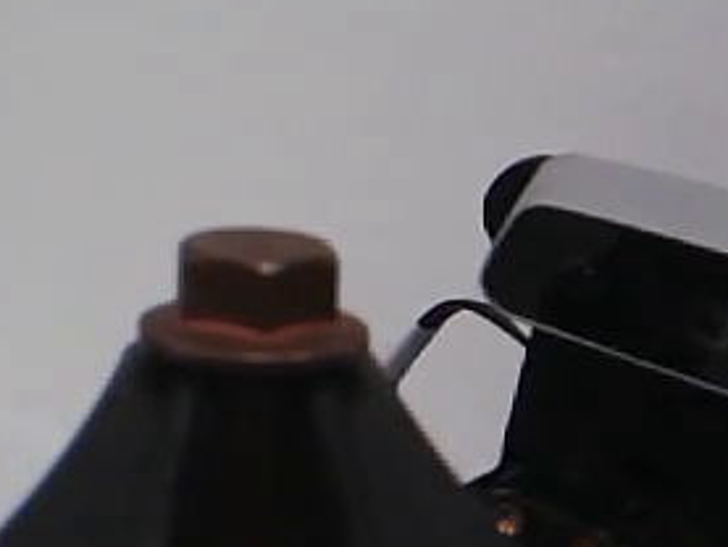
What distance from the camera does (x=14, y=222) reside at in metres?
0.809

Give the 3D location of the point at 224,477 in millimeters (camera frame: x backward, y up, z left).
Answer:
(-113, -17, 12)

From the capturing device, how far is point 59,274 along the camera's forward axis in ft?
2.657

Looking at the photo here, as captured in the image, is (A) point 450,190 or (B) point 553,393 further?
(A) point 450,190

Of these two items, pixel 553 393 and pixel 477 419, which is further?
pixel 477 419

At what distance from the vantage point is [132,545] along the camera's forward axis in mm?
85

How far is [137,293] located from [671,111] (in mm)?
332

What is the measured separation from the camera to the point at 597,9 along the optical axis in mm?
711

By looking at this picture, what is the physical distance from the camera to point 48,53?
0.783m

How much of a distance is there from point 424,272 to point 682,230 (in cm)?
55.6

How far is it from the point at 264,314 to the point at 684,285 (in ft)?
0.363

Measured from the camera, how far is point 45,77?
0.786 meters

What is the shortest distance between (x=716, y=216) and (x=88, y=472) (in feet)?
0.458

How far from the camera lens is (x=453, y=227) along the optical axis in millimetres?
755

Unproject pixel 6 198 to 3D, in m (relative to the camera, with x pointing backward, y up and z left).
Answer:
(-0.807, 0.046, 0.226)

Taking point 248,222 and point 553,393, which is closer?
point 553,393

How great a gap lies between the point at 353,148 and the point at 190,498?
2.130ft

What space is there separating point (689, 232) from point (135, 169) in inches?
24.13

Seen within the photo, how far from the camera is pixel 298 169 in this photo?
0.767 metres

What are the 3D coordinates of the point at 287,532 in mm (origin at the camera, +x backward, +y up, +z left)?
(-116, -22, 7)

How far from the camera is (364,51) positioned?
0.744m
